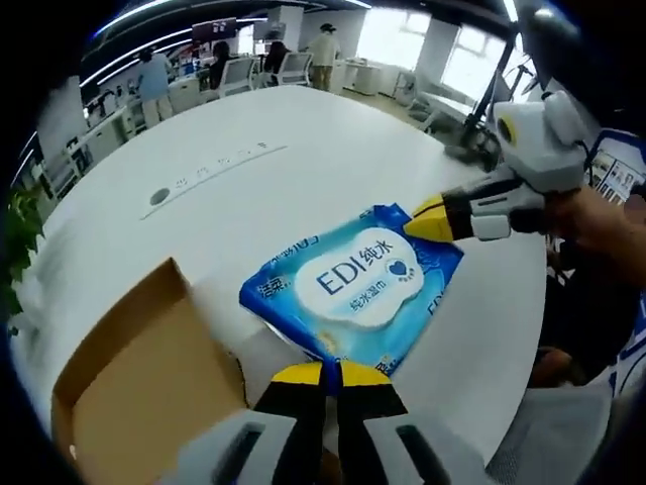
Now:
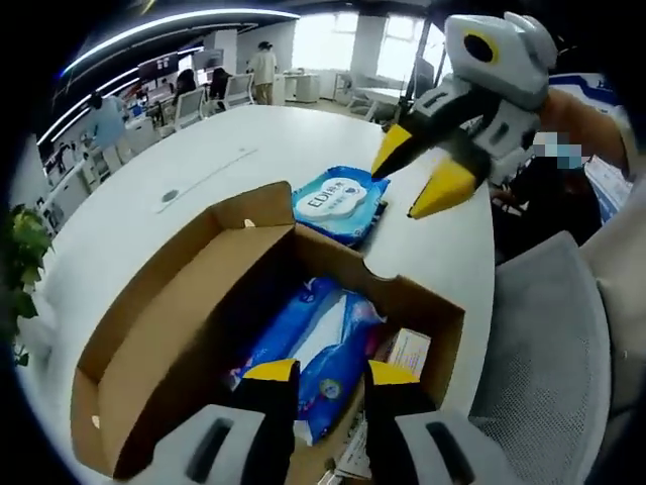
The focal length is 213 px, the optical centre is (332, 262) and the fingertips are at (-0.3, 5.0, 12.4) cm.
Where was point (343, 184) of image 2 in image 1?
[389, 248]
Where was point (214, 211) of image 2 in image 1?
[177, 265]
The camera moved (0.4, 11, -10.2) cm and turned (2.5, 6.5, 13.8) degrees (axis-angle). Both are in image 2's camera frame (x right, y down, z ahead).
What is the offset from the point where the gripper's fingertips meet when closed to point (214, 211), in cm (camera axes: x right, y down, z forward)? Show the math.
Same point in image 1: (177, 265)
Lens distortion: too large to triangulate
Depth ≈ 24.3 cm
Right of the camera ≈ -15.5 cm
Down from the camera ≈ -6.7 cm
Offset = (right, down, depth) − fingertips = (-15.5, -6.7, 24.3) − (-0.3, 5.0, 12.4) = (-15.2, -11.7, 11.9) cm
If I closed now, would that point be between the fingertips? no
